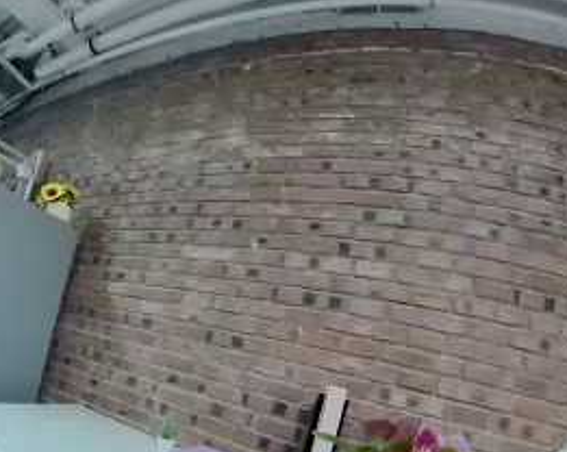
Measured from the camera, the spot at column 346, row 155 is 1.296 m away.
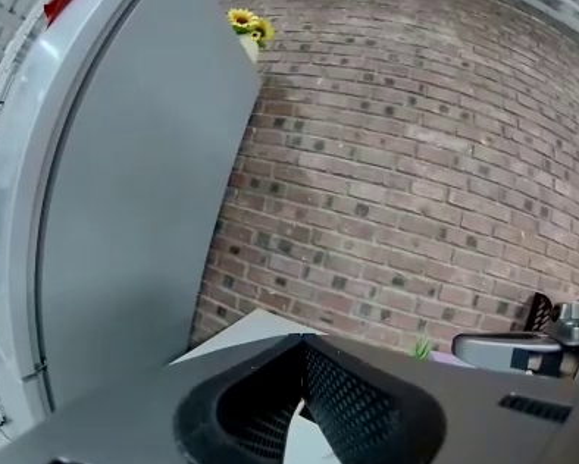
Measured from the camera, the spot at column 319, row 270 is 0.692 m away.
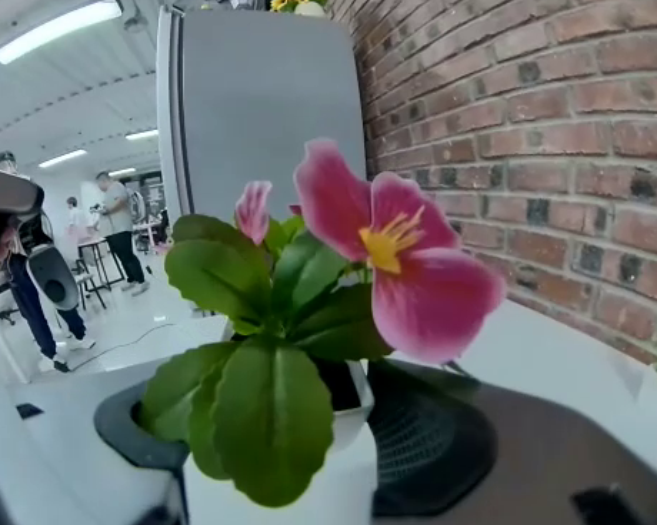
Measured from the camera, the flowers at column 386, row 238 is 0.072 m away.
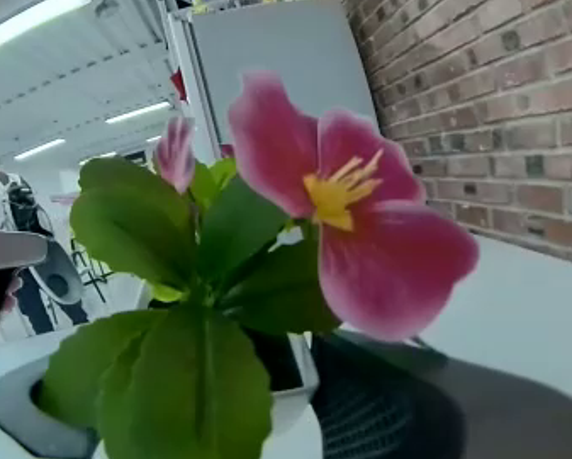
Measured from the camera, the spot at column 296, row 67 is 0.675 m away.
